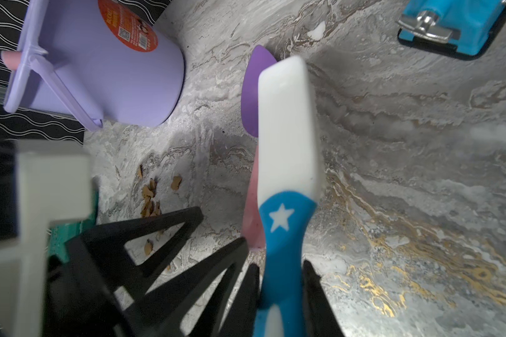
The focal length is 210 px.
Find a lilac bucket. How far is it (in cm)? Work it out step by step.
Position in the image: (105, 65)
Edge pixels: (85, 126), (115, 1)
Size in the image = √((115 - 85)² + (126 - 1)²) = 129 px
True size ≈ 16.9 cm
Distance = focal length · true size / size in the image = 210 · 16.9 / 129 = 27.5 cm
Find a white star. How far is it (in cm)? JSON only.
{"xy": [280, 216], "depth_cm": 9.3}
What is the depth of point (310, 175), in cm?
10.0
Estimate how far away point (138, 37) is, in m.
0.310
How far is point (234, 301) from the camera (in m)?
0.071
